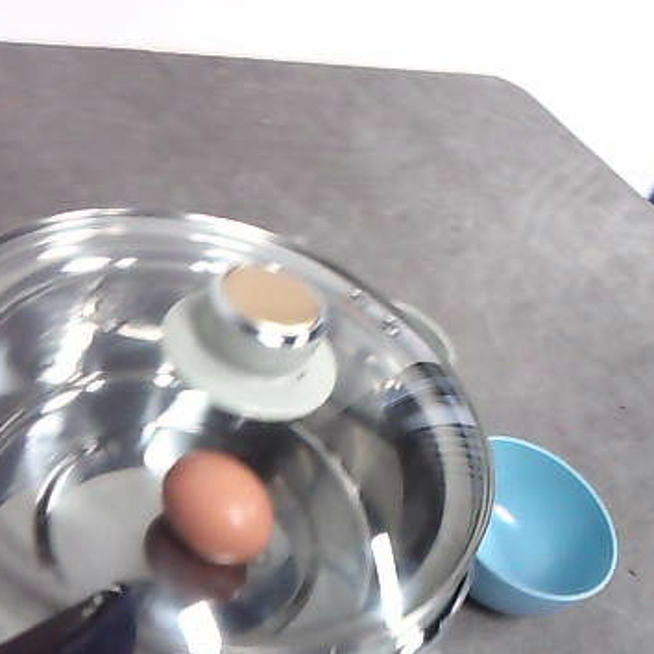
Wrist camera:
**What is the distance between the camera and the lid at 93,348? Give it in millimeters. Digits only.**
395

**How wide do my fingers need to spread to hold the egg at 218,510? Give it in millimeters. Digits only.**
60

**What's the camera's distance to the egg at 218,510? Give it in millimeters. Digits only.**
400

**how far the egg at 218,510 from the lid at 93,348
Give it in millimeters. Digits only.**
96

